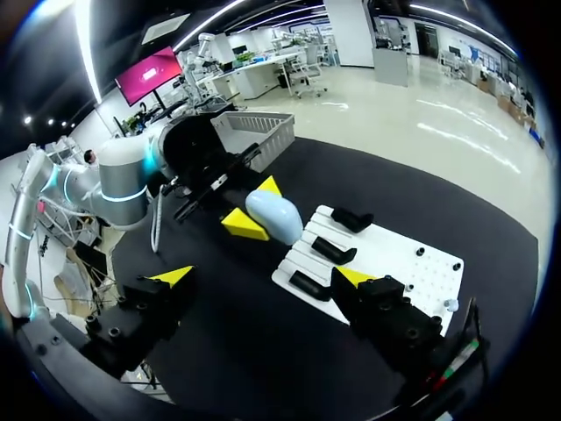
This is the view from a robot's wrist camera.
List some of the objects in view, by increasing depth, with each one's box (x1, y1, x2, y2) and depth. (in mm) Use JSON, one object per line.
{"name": "black plastic handle", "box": [289, 270, 330, 302], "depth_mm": 231}
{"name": "black plastic handle", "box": [311, 237, 358, 265], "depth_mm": 248}
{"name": "black plastic handle", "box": [331, 208, 373, 233], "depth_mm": 257}
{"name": "gray plastic basket", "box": [211, 111, 295, 172], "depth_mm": 656}
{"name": "pink screen monitor", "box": [116, 47, 181, 105], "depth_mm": 996}
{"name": "office chair", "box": [289, 44, 328, 98], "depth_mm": 2431}
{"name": "white desk", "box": [205, 53, 299, 99], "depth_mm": 2952}
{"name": "white desk", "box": [197, 73, 238, 100], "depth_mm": 3228}

